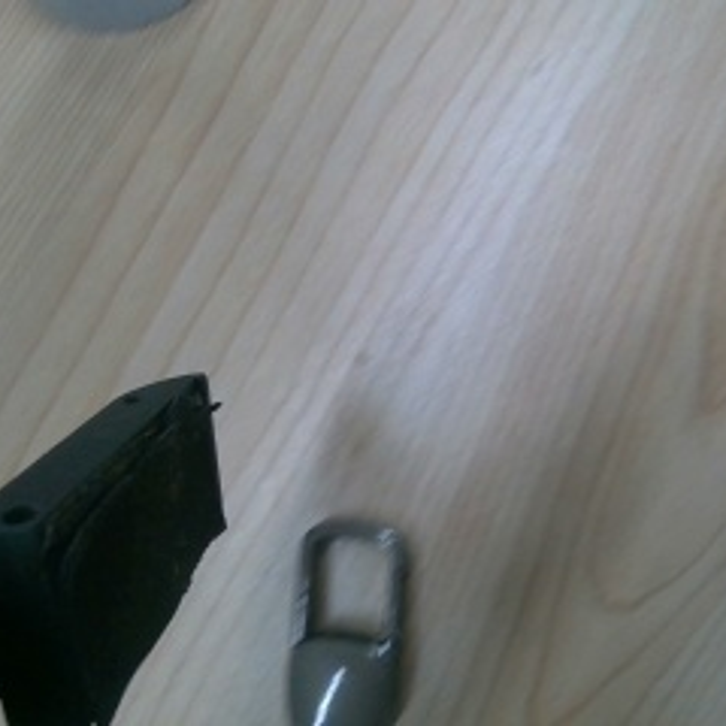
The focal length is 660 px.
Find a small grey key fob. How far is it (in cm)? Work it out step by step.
Location: (346, 667)
Edge pixels: (303, 621), (399, 626)
Span in pixels = √((399 - 303)² + (626 - 621)²) = 96 px
Actual span ≈ 2.0 cm
Depth = focal length · actual span / span in pixels = 660 · 2.0 / 96 = 13.8 cm
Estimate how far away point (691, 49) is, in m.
0.130
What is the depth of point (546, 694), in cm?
12.7
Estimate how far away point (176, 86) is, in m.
0.144
